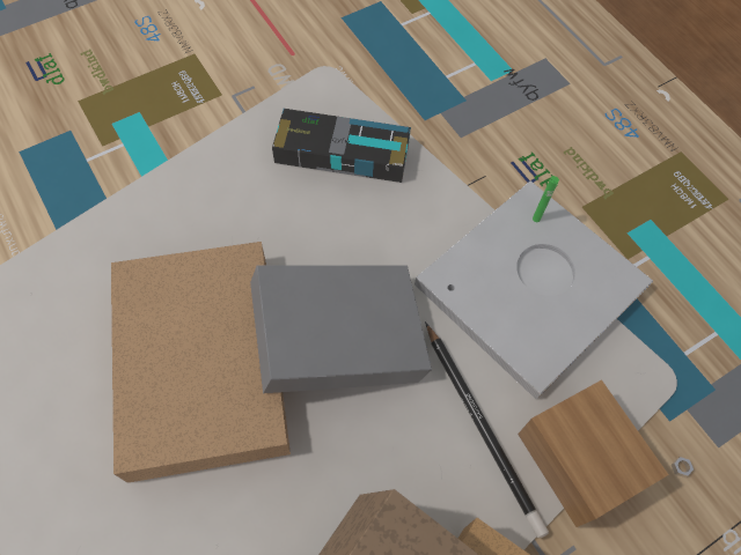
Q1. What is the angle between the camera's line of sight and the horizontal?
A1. Around 63°.

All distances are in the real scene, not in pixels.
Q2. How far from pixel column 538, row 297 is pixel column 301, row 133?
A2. Around 20 centimetres.

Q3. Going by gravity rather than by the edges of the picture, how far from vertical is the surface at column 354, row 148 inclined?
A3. Around 90°.

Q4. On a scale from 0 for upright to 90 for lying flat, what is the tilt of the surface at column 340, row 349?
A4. Around 73°.

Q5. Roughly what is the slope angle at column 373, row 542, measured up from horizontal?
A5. Around 13°.

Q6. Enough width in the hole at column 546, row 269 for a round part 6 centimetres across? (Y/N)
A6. N.

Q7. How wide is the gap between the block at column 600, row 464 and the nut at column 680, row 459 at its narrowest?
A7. Around 2 centimetres.

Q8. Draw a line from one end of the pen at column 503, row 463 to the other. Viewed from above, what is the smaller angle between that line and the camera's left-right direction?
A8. Around 64°.

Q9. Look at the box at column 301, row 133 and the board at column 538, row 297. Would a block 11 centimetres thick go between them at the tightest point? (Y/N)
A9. N.

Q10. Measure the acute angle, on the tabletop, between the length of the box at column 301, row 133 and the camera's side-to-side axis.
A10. Around 10°.

